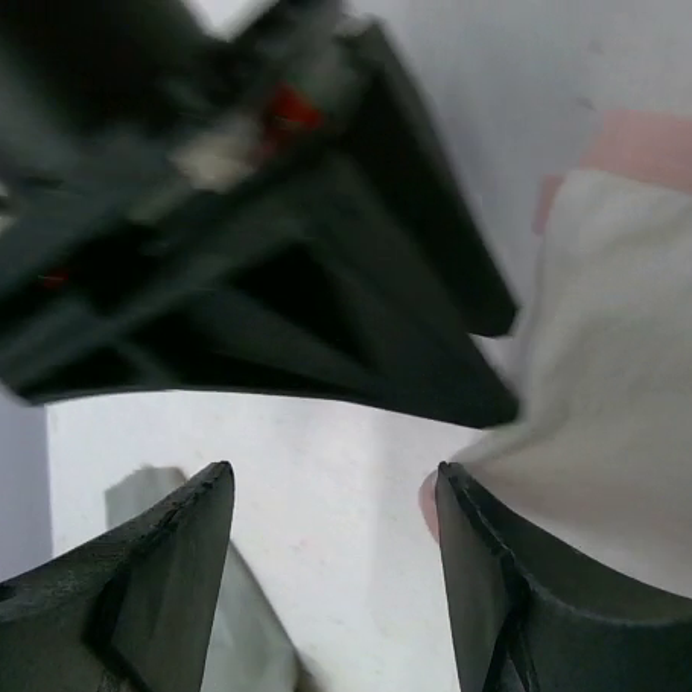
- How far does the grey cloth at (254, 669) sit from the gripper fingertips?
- 21.5 centimetres
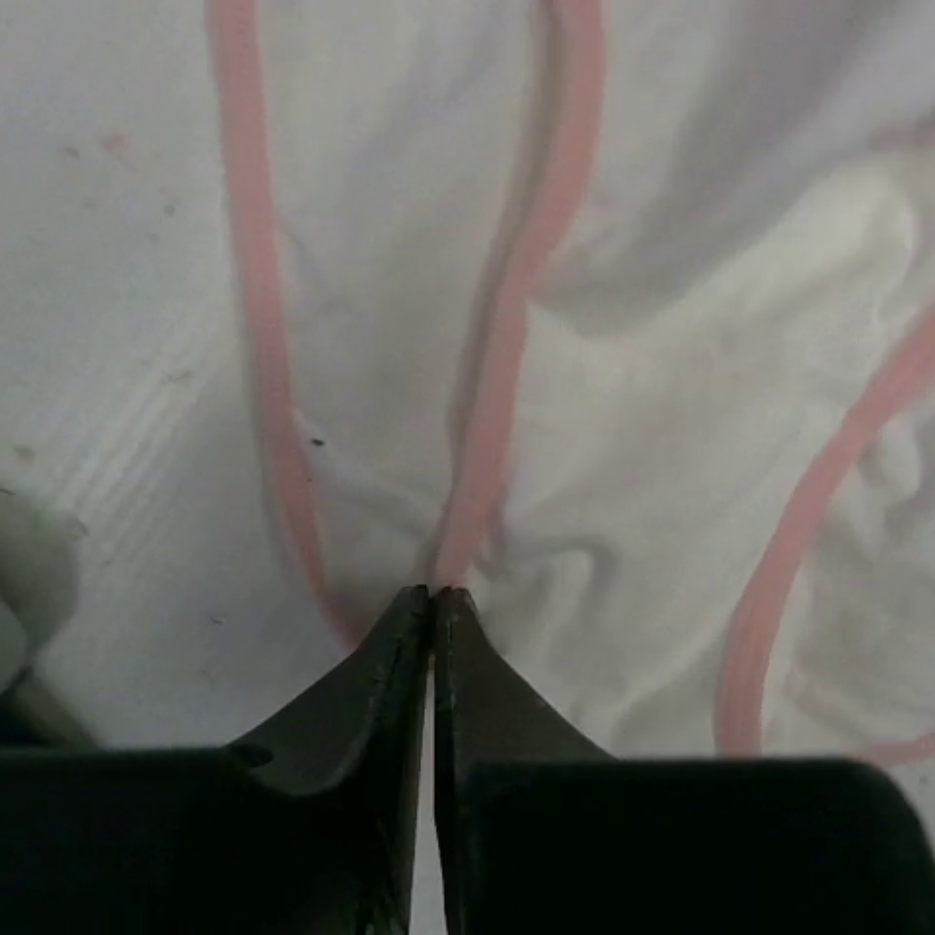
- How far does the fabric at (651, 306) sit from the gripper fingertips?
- 7.1 centimetres
